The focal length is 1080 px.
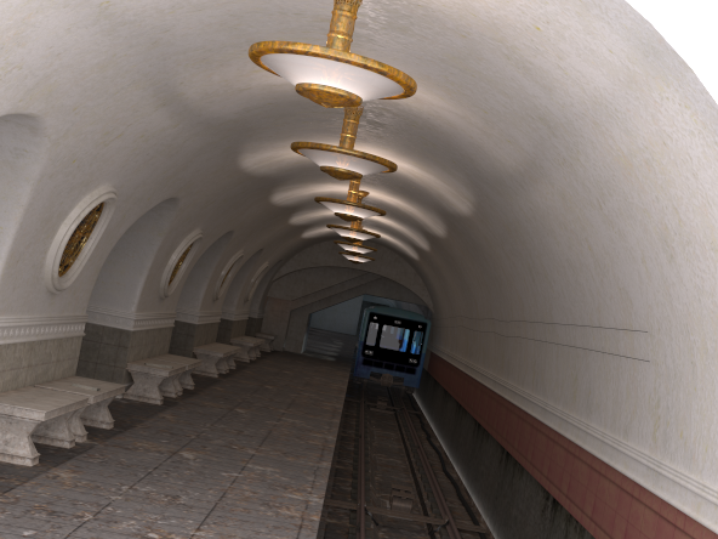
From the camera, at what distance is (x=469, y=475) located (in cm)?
1972

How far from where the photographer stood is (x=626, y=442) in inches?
352

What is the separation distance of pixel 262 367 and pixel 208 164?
542 inches

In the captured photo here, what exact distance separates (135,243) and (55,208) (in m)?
5.27

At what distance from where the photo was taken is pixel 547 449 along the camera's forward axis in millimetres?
12380

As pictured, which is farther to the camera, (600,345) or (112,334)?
(112,334)

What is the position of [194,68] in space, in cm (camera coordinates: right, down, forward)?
(-137, -168, 931)

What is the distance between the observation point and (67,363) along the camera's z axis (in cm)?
1244

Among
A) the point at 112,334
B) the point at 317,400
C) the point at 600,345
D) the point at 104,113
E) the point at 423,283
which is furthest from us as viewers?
the point at 423,283

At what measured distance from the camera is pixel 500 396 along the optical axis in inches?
673

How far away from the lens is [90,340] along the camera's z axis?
15592 millimetres

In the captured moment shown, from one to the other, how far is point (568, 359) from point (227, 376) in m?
11.6

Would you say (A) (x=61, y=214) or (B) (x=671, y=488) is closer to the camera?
(B) (x=671, y=488)

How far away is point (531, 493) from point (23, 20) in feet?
29.3

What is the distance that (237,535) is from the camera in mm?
8376

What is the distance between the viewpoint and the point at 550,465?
1206 cm

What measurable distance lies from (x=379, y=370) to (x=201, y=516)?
1021 inches

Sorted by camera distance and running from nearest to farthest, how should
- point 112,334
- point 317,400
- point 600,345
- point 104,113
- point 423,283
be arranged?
point 104,113, point 600,345, point 112,334, point 317,400, point 423,283

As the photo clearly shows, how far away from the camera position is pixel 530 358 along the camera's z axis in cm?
1454

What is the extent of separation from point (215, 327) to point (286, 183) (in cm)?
704

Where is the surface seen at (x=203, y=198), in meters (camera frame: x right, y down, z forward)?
(-2.19, -0.99, 15.52)

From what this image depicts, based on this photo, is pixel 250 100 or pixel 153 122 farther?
pixel 250 100

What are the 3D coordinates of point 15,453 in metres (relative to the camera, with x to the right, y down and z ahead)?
(-3.00, 1.62, 9.66)
